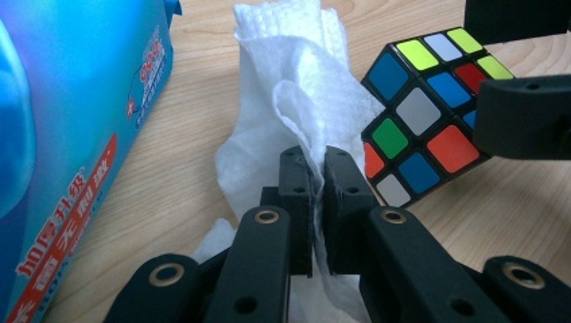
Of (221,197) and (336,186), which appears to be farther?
(221,197)

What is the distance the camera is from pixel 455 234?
0.481ft

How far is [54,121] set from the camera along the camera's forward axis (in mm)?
65

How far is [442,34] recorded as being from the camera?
0.127 metres

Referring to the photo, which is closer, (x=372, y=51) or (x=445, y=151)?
(x=445, y=151)

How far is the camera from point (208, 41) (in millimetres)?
167

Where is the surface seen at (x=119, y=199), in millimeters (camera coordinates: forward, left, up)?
(111, 64, -14)

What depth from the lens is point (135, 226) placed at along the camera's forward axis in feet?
0.355

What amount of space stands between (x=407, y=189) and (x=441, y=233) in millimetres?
40

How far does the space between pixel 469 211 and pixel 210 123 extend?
14.3 cm

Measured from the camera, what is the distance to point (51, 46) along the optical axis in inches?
2.55

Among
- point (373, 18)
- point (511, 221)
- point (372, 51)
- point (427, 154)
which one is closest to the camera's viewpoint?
point (427, 154)

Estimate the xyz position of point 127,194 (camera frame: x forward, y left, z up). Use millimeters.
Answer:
(113, 62, -13)

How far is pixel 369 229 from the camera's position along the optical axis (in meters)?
0.061

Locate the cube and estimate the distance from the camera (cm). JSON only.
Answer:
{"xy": [422, 115], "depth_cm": 10.9}

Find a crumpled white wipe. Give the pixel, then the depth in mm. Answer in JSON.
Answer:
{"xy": [303, 88], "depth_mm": 87}

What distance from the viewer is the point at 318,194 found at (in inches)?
3.08
